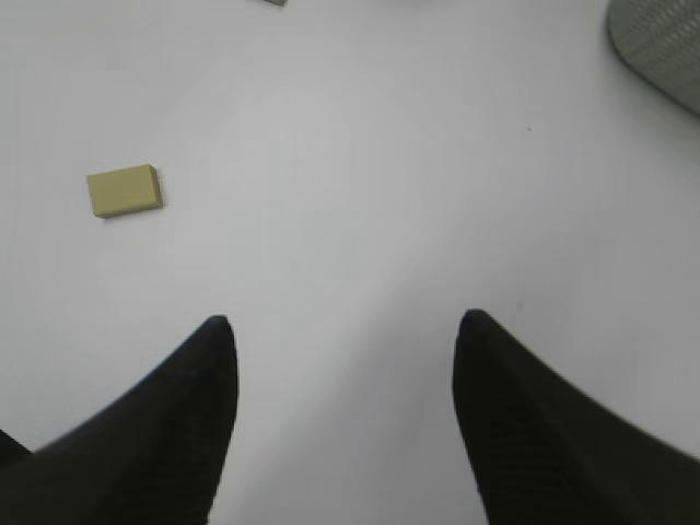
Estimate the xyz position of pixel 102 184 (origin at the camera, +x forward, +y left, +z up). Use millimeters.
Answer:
(270, 125, 29)

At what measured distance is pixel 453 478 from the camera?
27.9 centimetres

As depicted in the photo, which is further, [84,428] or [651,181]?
[651,181]

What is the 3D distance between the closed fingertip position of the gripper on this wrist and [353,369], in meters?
0.17

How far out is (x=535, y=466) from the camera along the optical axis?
7.7 cm

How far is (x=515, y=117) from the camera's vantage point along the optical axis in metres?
0.29

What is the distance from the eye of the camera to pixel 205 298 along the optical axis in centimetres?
27.9

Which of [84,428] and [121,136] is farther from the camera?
[121,136]

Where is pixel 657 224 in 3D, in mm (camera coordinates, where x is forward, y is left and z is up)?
(295, -166, 10)

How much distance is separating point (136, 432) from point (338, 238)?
21.3cm

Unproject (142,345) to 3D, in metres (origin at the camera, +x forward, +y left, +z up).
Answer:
(0.276, 0.107, -0.053)

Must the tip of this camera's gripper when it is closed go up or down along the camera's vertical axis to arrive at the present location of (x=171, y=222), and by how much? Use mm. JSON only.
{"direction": "up", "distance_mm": 36}

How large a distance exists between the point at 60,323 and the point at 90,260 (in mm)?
34

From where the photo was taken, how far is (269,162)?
286 millimetres

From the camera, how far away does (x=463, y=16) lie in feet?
0.98

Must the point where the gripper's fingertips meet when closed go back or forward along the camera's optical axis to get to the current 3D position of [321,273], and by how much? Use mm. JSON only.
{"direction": "forward", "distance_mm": 162}

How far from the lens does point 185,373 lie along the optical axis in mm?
92

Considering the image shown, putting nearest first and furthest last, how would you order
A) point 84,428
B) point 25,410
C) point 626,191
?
point 84,428 < point 25,410 < point 626,191

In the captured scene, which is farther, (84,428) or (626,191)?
(626,191)

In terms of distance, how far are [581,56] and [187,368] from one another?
11.30 inches

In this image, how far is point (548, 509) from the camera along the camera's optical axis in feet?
0.24

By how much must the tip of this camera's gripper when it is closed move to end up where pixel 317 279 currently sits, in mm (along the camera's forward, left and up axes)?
(162, 17, 6)

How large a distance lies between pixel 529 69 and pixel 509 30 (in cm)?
2.5

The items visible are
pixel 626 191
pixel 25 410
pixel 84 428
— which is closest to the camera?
pixel 84 428

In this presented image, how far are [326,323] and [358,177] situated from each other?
7.9cm

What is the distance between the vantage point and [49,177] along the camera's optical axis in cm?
27.9
